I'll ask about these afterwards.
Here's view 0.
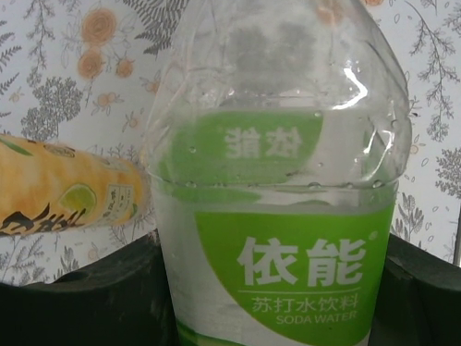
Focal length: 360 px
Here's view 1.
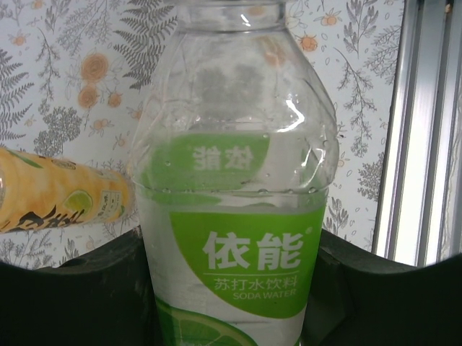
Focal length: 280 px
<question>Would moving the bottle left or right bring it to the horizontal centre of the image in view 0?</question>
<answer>right</answer>
